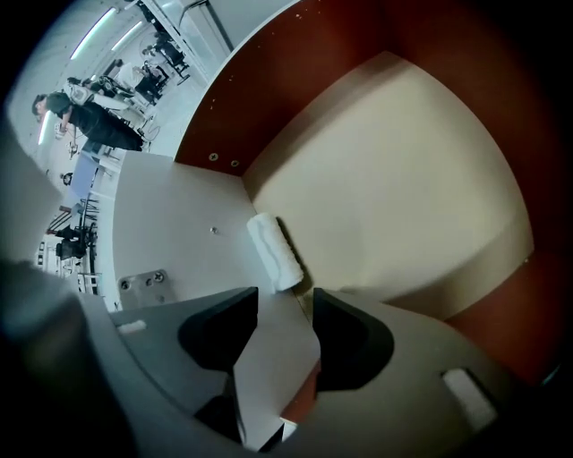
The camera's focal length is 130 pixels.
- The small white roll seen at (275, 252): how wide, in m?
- Approximately 0.032 m
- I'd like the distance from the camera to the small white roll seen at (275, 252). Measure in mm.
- Approximately 135 mm
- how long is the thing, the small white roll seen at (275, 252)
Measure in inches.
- Approximately 3.2 in
